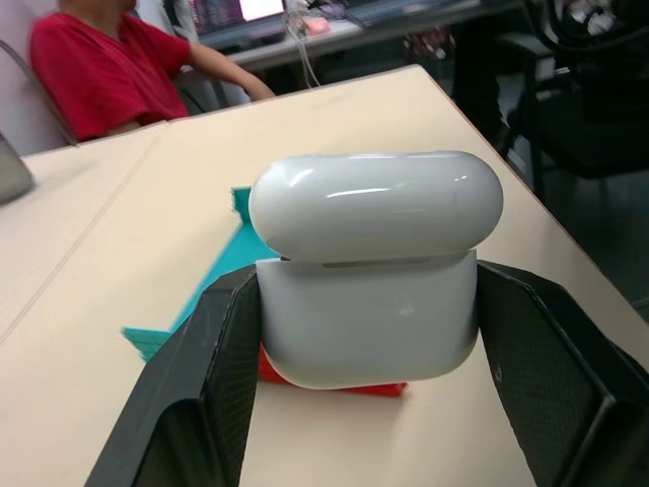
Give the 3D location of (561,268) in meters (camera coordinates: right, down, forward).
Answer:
(0.154, 0.014, 0.257)

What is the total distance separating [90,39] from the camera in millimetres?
868

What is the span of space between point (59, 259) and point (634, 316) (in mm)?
501

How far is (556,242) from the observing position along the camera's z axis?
0.905 feet

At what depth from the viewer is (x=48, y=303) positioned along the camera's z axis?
0.366 m

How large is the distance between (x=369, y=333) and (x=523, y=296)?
0.032 meters

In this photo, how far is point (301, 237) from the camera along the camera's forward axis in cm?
8.0

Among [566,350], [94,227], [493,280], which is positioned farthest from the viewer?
[94,227]

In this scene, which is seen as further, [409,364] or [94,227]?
[94,227]

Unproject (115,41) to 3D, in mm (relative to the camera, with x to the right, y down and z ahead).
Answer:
(-475, -472, 914)

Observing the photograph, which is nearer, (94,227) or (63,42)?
(94,227)

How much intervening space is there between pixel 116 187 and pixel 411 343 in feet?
1.938

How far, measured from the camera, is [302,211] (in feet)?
0.256

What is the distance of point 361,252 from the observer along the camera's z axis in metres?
0.083

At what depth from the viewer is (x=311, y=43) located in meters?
1.097

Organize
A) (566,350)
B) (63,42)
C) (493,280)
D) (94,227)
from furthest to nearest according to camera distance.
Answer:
(63,42) → (94,227) → (493,280) → (566,350)

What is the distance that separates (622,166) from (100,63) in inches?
45.26

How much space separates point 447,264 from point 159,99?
1.043 metres

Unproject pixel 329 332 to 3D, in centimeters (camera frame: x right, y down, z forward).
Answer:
(0.1, 1.9, 8.8)

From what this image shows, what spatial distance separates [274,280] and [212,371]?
31mm

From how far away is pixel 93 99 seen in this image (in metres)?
0.880

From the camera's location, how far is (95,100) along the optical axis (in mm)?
881
